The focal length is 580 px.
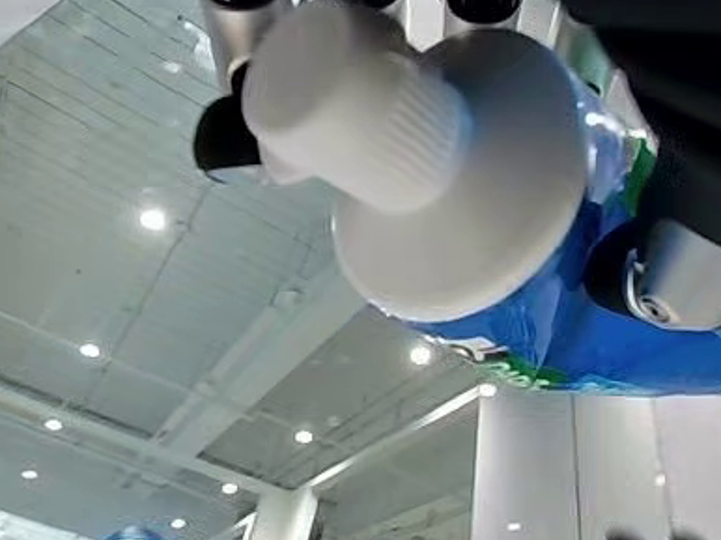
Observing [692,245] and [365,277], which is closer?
[692,245]

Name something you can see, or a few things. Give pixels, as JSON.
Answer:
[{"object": "white cap", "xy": [409, 170]}]

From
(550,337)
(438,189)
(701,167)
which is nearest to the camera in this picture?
(701,167)

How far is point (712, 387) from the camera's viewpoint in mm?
139

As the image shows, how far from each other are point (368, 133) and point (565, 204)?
3.4 centimetres

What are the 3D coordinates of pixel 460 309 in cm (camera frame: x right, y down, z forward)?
(1.6, 0.7, 9.6)

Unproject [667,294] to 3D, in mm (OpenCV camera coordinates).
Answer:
(51, 4, 90)

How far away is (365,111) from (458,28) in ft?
0.167

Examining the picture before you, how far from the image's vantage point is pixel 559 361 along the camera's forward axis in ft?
0.429

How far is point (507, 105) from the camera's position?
0.312 ft

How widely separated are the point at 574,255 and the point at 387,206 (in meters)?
0.040

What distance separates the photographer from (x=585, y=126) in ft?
0.306

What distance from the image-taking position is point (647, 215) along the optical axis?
8.7cm

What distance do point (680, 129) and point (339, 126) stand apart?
0.044m

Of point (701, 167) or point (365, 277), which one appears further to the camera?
point (365, 277)

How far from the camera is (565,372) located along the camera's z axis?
0.140 m

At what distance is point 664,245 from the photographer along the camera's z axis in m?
0.085

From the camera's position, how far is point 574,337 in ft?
0.412
